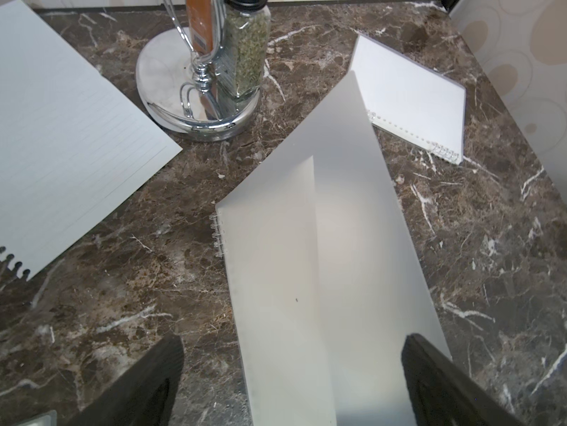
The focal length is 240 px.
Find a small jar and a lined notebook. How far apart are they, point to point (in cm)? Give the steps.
Small jar: at (241, 58), depth ≈ 23.5 cm
Lined notebook: at (59, 148), depth ≈ 24.2 cm
Difference in the image plane ≈ 20.4 cm
Depth difference = 24.2 − 23.5 = 0.7 cm
Total distance = √(difference in the image plane² + depth difference²) = √(20.4² + 0.7²) = 20.4 cm
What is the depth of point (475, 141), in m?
0.397
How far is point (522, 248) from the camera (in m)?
0.356
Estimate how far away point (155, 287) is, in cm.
22.8
